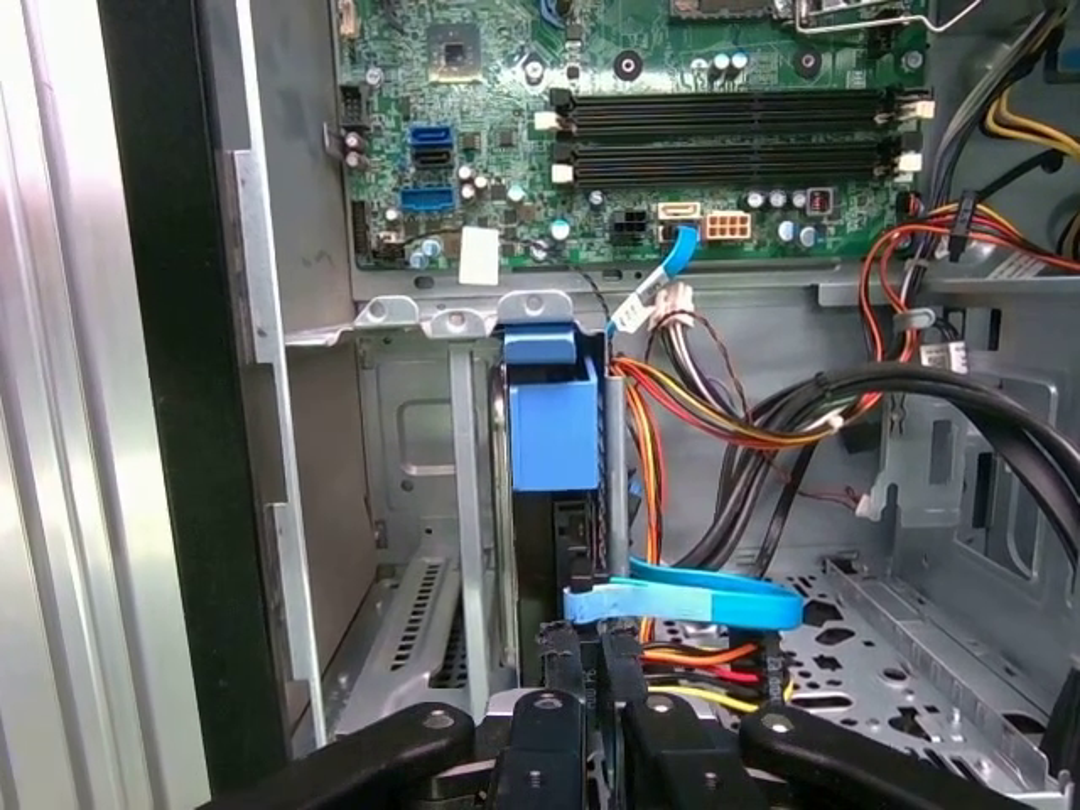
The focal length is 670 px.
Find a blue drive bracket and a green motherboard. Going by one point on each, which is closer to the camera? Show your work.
Blue drive bracket: pixel (680, 594), depth ~ 16.1 cm
Green motherboard: pixel (687, 110), depth ~ 27.5 cm
Compare the depths: 16.1 < 27.5
Answer: blue drive bracket
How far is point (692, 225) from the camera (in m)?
0.283
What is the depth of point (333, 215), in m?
0.270
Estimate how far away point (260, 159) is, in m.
0.139
